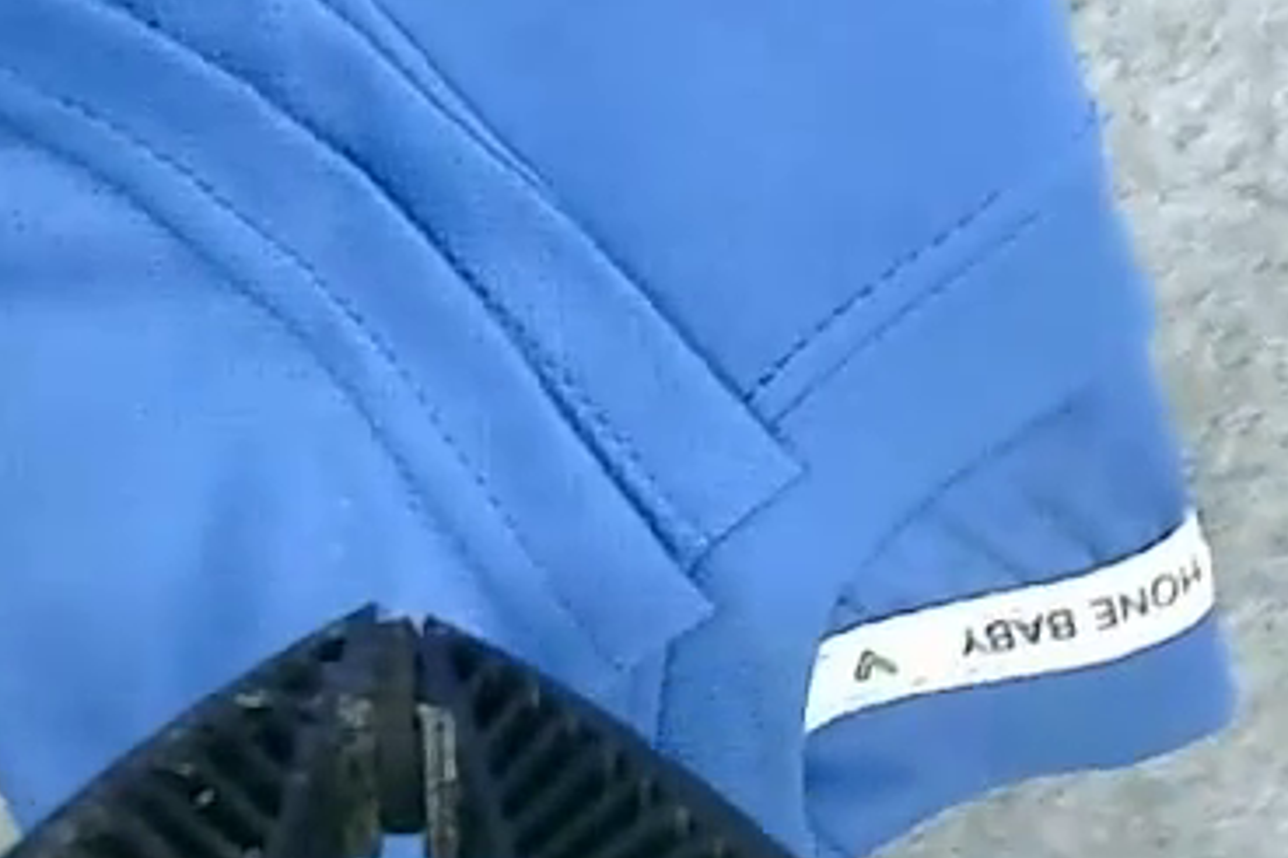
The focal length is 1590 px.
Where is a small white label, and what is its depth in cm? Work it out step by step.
Position in the image: (1093, 618)
Opposite edges: (809, 701), (1208, 570)
Apparent size = sqrt((1208 - 809)^2 + (701 - 570)^2) = 420 px
Physical size ≈ 4.7 cm
Depth = focal length * physical size / apparent size = 1590 * 4.7 / 420 = 17.8 cm
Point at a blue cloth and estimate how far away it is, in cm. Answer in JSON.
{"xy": [271, 127], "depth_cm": 16.1}
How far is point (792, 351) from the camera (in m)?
0.169
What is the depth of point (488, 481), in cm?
17.0
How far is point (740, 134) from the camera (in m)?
0.161
